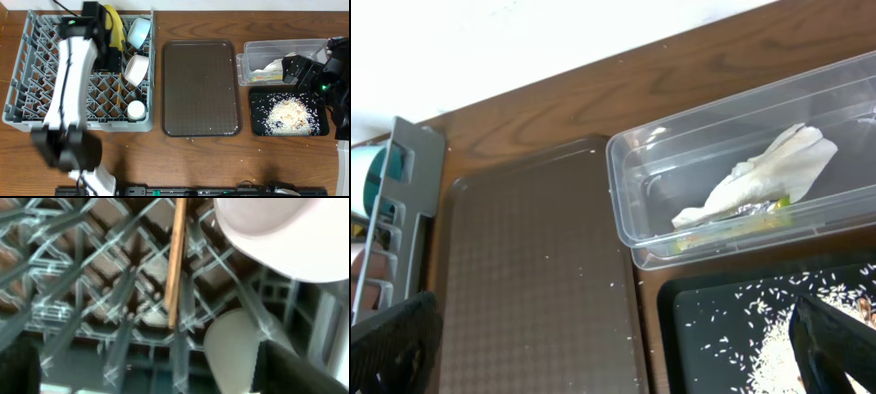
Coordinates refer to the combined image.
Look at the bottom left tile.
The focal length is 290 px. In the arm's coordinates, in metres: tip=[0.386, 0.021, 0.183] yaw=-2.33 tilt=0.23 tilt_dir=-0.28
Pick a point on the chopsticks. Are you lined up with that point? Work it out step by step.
Chopsticks: pixel (180, 209)
Going straight down, the gripper lands at: (163, 242)
Offset right in the picture ≈ 0.014 m
Offset up in the picture ≈ 0.033 m
Picture right, in the arm's axes = (cos(yaw), sin(yaw)) = (cos(-2.33), sin(-2.33)) = (-0.688, -0.725)
Picture up, in the arm's axes = (-sin(yaw), cos(yaw)) = (0.725, -0.688)
Move = offset right × picture right + offset up × picture up = 0.014 × (-0.688, -0.725) + 0.033 × (0.725, -0.688) = (0.014, -0.033) m
New position = tip + move = (0.386, 0.021) + (0.014, -0.033) = (0.400, -0.012) m
Length of the move = √(0.014² + (-0.033)²) = 0.036 m
Lined up (within 0.02 m)? 0.036 ≥ 0.02, so no
